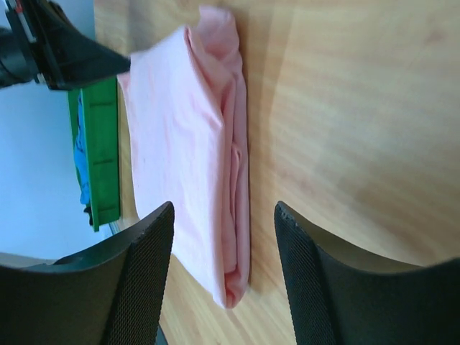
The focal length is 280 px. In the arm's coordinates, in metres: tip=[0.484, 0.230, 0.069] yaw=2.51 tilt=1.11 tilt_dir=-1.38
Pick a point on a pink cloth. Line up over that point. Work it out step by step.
Pink cloth: pixel (184, 86)
Spot straight below the gripper: (293, 193)
Gap right in the image ≈ -0.085 m
Gap up in the image ≈ 0.070 m
Image right, in the arm's axes = (cos(yaw), sin(yaw)) = (cos(2.51), sin(2.51)) = (-0.807, 0.590)
Image up, in the arm's axes = (-sin(yaw), cos(yaw)) = (-0.590, -0.807)
Move = gap right × image right + gap up × image up = -0.085 × (-0.807, 0.590) + 0.070 × (-0.590, -0.807) = (0.027, -0.107) m
Target = tip + move = (0.484, 0.230) + (0.027, -0.107) = (0.511, 0.123) m
Distance to move = √(0.027² + (-0.107)²) = 0.110 m
Already lined up (within 0.02 m)? 0.110 ≥ 0.02, so no
